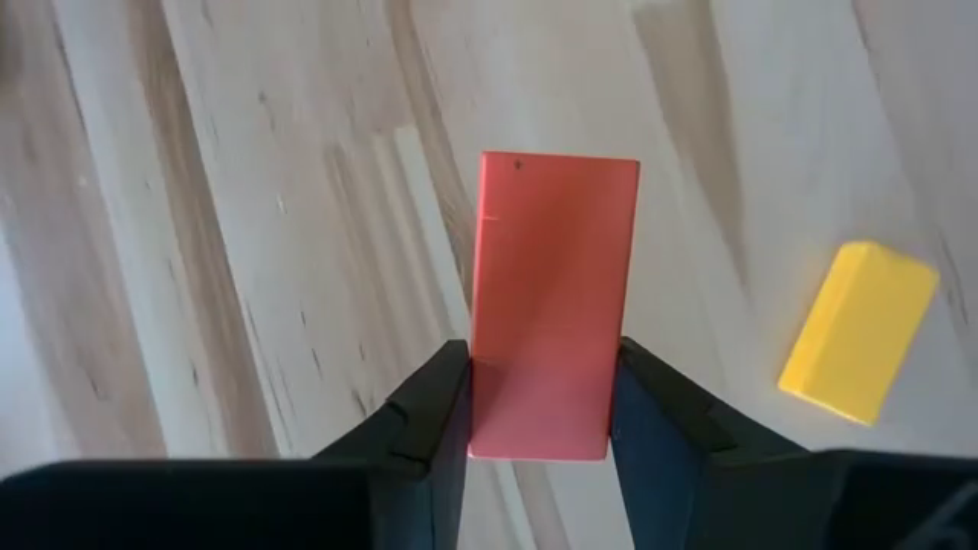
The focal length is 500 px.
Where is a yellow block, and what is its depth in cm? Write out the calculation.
Position in the image: (877, 287)
Endpoints: (824, 406), (894, 252)
Size in pixels = √((894 - 824)² + (406 - 252)²) = 169 px
True size ≈ 6.0 cm
Distance = focal length × true size / size in pixels = 500 × 6.0 / 169 = 17.8 cm
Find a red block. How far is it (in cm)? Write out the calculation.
Position in the image: (555, 199)
Endpoints: (541, 458), (560, 156)
Size in pixels = √((560 - 541)² + (458 - 156)²) = 303 px
True size ≈ 5.8 cm
Distance = focal length × true size / size in pixels = 500 × 5.8 / 303 = 9.6 cm
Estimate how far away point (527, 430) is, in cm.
9.7
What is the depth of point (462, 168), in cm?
19.3
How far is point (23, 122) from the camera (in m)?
0.201
